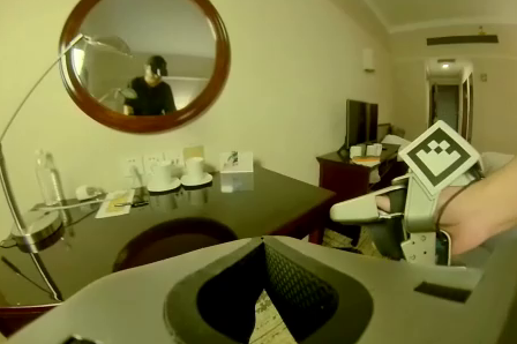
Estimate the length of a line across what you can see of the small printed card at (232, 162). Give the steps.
Real size ≈ 16.8 cm
Edges: (220, 162), (253, 162)
Size in the image = 253 - 220 = 33 px
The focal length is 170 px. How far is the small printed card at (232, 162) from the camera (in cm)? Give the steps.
Distance from the camera = focal length * real size / size in the image = 170 * 16.8 / 33 = 86.5 cm
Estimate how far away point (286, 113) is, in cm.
118.5
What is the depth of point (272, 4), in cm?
100.6
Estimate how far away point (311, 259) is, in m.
0.07
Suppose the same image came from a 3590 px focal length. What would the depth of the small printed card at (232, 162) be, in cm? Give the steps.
Distance from the camera = focal length * real size / size in the image = 3590 * 16.8 / 33 = 1827.6 cm
